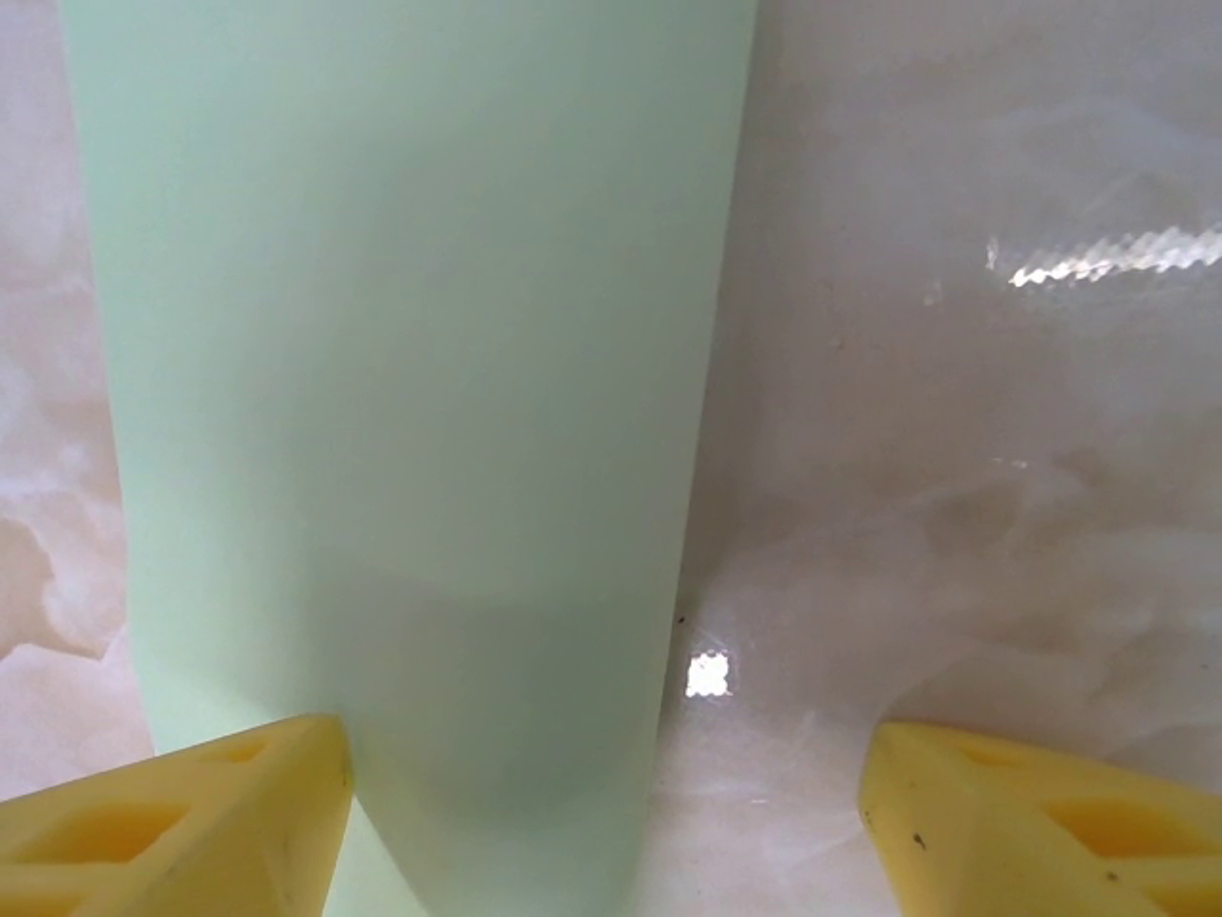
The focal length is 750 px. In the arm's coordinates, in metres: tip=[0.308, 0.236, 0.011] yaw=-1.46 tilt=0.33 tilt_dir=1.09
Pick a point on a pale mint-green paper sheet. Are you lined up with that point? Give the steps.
Pale mint-green paper sheet: pixel (409, 234)
Where the gripper would land: (617, 749)
Offset right in the picture ≈ -0.022 m
Offset up in the picture ≈ 0.062 m
Picture right, in the arm's axes = (cos(yaw), sin(yaw)) = (cos(-1.46), sin(-1.46)) = (0.111, -0.994)
Picture up, in the arm's axes = (-sin(yaw), cos(yaw)) = (0.994, 0.111)
Move = offset right × picture right + offset up × picture up = -0.022 × (0.111, -0.994) + 0.062 × (0.994, 0.111) = (0.059, 0.029) m
Target = tip + move = (0.308, 0.236) + (0.059, 0.029) = (0.367, 0.265) m
Length of the move = √(0.059² + 0.029²) = 0.066 m
Lined up (within 0.02 m)? 0.066 ≥ 0.02, so no
